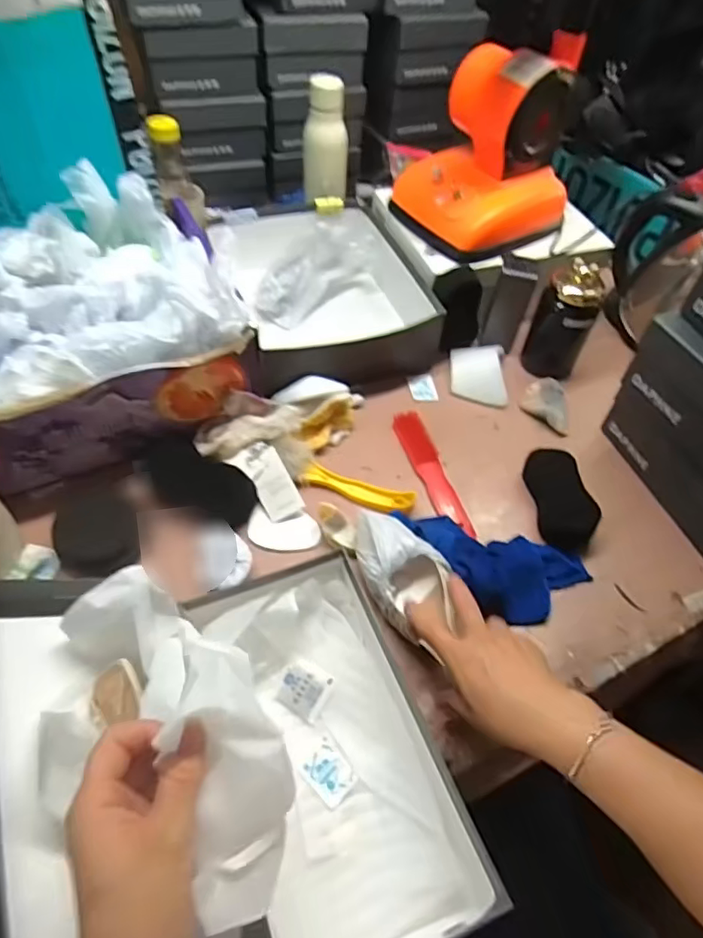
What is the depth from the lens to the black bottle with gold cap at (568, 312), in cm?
78.5
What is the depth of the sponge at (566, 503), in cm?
68.2
